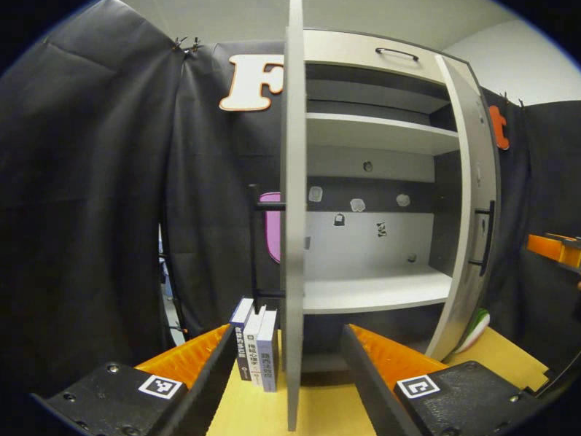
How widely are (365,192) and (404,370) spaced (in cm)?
67.8

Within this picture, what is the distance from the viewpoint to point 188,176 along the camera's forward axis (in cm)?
74.3

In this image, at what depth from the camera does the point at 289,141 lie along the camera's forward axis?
176 mm

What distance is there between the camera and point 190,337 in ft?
2.615

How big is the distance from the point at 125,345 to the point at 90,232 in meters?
0.390

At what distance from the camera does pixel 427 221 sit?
70.6 cm

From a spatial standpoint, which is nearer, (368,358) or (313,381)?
(368,358)

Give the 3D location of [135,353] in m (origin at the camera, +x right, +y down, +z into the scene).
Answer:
(-0.487, 0.471, 0.485)

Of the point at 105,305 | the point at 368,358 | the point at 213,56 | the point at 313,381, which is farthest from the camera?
the point at 213,56

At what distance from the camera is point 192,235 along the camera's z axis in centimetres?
76.4

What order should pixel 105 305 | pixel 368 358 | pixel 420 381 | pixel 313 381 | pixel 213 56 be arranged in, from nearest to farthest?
pixel 420 381 → pixel 368 358 → pixel 105 305 → pixel 313 381 → pixel 213 56

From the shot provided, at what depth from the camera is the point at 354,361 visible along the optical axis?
0.104 m

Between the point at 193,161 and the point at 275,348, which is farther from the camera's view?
the point at 193,161

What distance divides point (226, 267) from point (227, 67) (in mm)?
871

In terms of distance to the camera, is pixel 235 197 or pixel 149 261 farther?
pixel 235 197

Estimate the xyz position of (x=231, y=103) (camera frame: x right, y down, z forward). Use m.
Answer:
(-0.208, -0.461, 0.718)

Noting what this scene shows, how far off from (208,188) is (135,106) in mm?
408

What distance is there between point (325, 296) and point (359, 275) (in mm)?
192

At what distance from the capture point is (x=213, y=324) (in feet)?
2.692

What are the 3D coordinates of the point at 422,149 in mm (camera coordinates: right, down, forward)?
(419, -251, 631)

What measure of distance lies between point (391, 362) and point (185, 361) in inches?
4.02

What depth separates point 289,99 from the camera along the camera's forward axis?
172 mm

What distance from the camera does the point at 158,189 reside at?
2.173 feet
